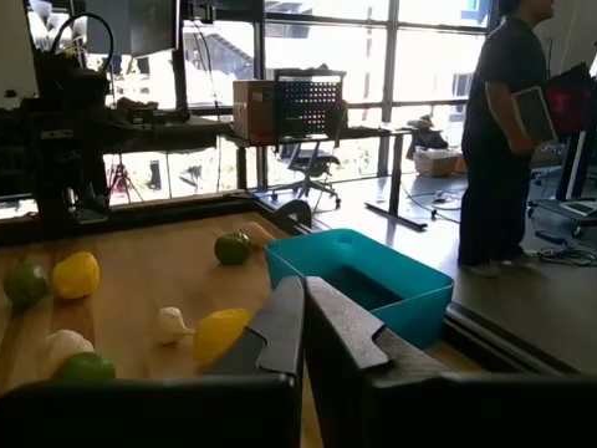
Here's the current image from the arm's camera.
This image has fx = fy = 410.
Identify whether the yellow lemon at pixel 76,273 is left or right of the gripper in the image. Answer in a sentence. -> The yellow lemon at pixel 76,273 lies to the gripper's left.
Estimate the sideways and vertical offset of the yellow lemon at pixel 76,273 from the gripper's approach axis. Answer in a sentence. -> In gripper coordinates, pointing the fingers straight at the yellow lemon at pixel 76,273 calls for a shift of 242 mm left and 167 mm down.
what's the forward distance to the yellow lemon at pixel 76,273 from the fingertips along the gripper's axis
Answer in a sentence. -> The approach-axis offset between the TCP and the yellow lemon at pixel 76,273 is 333 mm.
